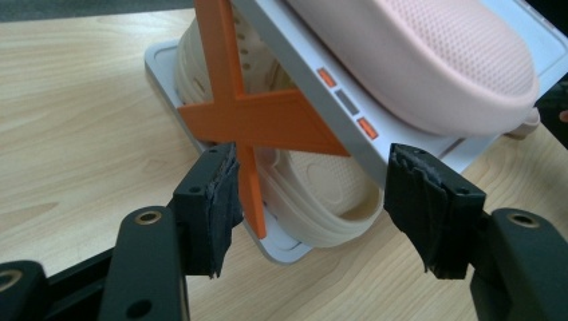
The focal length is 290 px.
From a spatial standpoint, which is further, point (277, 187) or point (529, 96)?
point (277, 187)

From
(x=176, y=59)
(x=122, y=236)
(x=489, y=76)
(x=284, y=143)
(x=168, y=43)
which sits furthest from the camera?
(x=168, y=43)

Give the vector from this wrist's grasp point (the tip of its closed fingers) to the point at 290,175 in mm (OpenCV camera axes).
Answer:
(-5, 9, 107)

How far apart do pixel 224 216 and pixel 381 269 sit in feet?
0.773

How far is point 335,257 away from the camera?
26.7 centimetres

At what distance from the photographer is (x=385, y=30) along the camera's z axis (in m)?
0.106

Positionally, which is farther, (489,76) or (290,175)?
(290,175)

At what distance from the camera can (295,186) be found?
0.718ft

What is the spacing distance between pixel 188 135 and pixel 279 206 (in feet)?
0.376

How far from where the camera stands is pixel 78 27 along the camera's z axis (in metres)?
0.295

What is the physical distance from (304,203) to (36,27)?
308 mm

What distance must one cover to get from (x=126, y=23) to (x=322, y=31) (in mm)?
290

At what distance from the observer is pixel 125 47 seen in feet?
0.991

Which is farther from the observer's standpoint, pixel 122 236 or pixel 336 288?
pixel 336 288

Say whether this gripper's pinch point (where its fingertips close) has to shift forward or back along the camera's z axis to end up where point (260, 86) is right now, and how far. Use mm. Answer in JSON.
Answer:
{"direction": "forward", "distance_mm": 62}

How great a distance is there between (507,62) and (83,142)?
0.288 meters

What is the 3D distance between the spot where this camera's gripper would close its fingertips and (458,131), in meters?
0.060

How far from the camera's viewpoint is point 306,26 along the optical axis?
128 mm

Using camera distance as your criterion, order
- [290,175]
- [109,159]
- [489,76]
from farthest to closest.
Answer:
[109,159] > [290,175] > [489,76]

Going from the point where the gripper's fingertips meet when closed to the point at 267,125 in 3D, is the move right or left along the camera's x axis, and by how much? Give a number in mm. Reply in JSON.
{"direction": "left", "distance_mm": 19}

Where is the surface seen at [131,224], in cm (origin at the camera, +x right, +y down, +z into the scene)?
(-3.5, 1.5, 6.7)

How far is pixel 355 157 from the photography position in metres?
0.116

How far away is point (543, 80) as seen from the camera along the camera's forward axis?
18.3 centimetres

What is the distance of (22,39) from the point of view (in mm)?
269

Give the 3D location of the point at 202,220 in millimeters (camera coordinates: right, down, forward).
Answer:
(-20, 15, 73)

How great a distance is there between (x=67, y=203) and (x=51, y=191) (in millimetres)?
16

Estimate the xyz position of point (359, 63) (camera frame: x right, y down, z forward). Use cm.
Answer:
(3.0, -3.9, 11.6)
